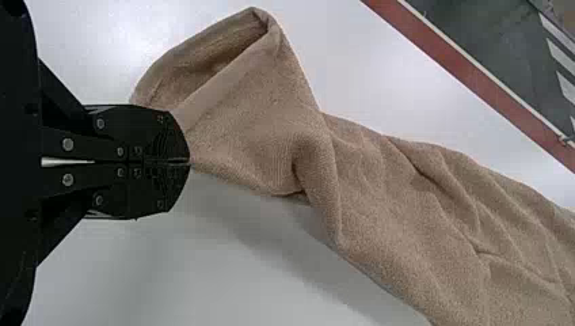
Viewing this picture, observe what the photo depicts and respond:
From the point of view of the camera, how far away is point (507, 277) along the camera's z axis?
349 mm

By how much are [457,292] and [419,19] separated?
114.76 inches

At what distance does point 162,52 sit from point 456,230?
0.376m

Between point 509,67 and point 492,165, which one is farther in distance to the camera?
point 509,67

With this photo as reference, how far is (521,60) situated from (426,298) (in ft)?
14.188

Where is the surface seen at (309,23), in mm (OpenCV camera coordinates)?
(31, -193, 410)

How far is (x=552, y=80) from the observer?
361.4 centimetres

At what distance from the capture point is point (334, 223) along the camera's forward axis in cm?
27.4

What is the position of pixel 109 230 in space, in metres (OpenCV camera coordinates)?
(-0.135, 0.052, 0.221)

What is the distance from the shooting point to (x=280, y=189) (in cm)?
28.2

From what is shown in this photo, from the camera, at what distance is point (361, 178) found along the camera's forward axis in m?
0.314

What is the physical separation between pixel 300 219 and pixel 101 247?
171 mm

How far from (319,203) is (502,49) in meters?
4.100

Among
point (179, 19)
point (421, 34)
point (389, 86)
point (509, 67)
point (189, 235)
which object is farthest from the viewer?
point (509, 67)

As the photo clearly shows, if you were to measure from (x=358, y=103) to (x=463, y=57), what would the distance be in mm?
2924

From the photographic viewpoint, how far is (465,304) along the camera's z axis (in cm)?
30.5

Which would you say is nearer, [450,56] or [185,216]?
[185,216]

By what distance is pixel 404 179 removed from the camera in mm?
350

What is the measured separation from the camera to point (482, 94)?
252.6cm

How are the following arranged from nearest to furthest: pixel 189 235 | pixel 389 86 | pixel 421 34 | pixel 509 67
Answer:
pixel 189 235
pixel 389 86
pixel 421 34
pixel 509 67

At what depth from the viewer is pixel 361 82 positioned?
0.408 m

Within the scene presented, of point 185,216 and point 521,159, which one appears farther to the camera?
point 521,159

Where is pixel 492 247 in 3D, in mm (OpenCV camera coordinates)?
(254, 107, 360)
